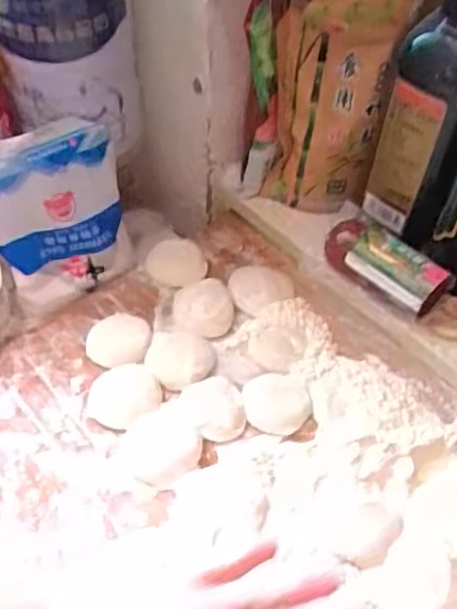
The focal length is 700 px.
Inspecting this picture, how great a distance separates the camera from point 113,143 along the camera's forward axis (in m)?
0.507

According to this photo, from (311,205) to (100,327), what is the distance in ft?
0.636

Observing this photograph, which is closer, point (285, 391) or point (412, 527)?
point (412, 527)

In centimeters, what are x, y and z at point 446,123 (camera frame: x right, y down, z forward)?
(14.0, -11.6, 45.4)

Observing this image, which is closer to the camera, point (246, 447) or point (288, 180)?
point (246, 447)

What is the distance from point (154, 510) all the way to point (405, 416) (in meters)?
0.178

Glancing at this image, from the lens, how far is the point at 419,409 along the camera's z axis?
0.481m

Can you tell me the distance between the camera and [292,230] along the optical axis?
1.843 feet

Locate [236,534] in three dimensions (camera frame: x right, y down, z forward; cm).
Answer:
(0.5, 13.9, 41.7)

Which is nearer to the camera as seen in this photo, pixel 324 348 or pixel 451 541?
pixel 451 541

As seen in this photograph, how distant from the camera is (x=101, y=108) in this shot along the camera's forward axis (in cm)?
48.3

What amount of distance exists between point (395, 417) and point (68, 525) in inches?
8.78

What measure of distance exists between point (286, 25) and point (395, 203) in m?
0.149

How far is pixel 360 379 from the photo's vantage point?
0.484 m

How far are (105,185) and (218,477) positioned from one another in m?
0.224

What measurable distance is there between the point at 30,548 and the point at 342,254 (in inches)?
11.48

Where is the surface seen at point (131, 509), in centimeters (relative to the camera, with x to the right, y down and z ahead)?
(-6.2, 13.1, 43.9)

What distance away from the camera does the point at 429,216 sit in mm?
507

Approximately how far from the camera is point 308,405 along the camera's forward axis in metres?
0.477

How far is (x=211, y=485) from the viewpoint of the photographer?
445 millimetres

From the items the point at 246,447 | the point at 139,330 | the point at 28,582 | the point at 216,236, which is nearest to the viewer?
the point at 28,582

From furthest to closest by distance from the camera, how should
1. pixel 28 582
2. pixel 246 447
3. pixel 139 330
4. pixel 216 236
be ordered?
pixel 216 236, pixel 139 330, pixel 246 447, pixel 28 582

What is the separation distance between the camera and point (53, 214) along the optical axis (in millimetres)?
501
